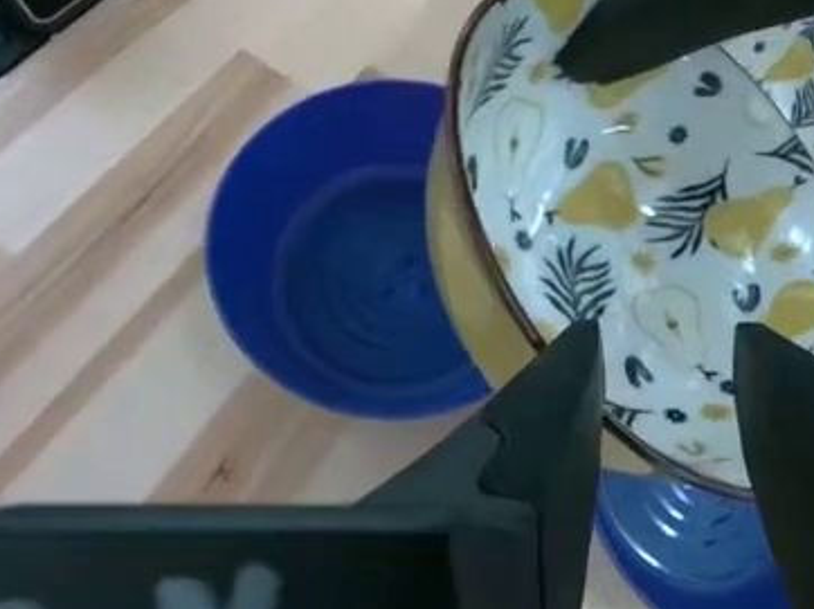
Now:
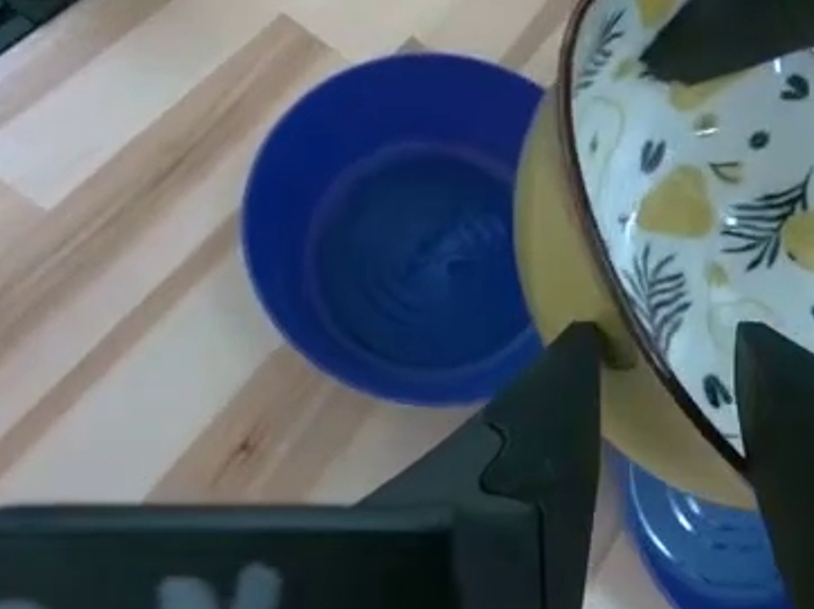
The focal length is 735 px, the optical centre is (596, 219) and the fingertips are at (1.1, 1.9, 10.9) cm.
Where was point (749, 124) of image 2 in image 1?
[668, 120]
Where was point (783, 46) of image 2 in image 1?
[687, 44]
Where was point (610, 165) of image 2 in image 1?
[531, 162]
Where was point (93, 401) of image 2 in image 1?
[72, 432]
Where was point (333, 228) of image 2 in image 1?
[298, 255]
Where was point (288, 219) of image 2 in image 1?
[253, 249]
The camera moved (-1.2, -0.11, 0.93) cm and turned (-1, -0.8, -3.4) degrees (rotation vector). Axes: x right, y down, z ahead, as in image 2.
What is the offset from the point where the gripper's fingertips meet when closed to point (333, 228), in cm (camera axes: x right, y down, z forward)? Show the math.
Same point in image 1: (298, 255)
Lens distortion: small
Without the rotation = (298, 255) rotated by (1, 0.8, 3.4) degrees = (309, 225)
Parallax in x = 309 - 333 = -24 px
Pixels from centre = 309 - 596 = -287 px
Depth = (focal length · move right - pixels from centre · move ahead) / parallax = (735 · (-1.2) - (-287) · 0.93) / (-24) = (-882 - (-266.91)) / (-24) = -615.09 / (-24) = 25.6 cm
Right of the camera = (x - centre x) · depth / focal length = (333 - 596) · 25.6 / 735 = -9.2 cm
Down from the camera = (y - centre y) · depth / focal length = (228 - 219) · 25.6 / 735 = 0.3 cm
From the fingertips = (right, down, depth) - fingertips = (-9.2, 0.3, 25.6) - (1.1, 1.9, 10.9) = (-10.3, -1.6, 14.7) cm
If I closed now, would that point be between the fingertips? no
